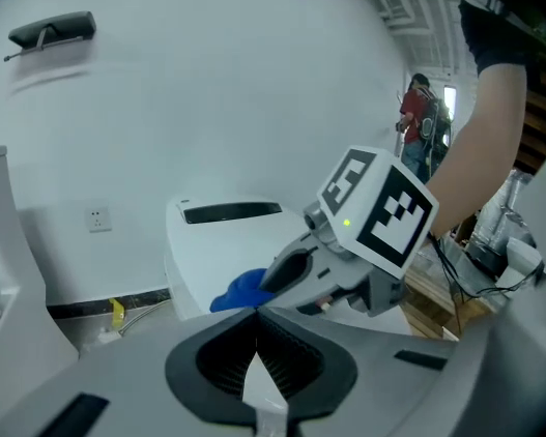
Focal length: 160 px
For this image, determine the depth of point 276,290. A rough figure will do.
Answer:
178 mm.
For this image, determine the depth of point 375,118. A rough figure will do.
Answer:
1150 mm.
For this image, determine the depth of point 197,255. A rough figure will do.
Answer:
246 mm.
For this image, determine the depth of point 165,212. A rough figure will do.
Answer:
489 mm.
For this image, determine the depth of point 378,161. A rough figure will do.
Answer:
86 mm.
